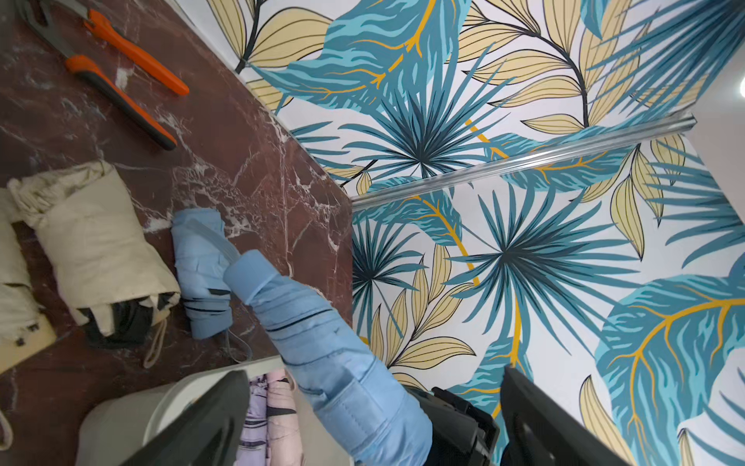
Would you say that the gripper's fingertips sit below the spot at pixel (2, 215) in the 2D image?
yes

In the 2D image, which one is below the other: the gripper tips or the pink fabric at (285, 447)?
the pink fabric at (285, 447)

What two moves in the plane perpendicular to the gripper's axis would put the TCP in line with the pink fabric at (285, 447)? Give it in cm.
left 12.2 cm, down 33.4 cm

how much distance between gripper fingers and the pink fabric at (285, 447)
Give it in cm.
approx. 38.1 cm

